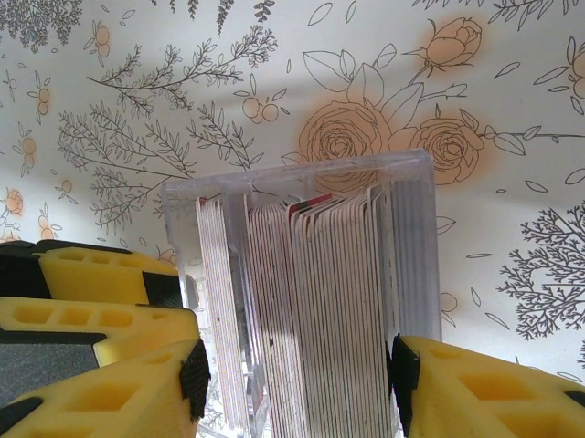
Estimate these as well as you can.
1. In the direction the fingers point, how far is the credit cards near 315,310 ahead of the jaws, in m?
Roughly 0.008 metres.
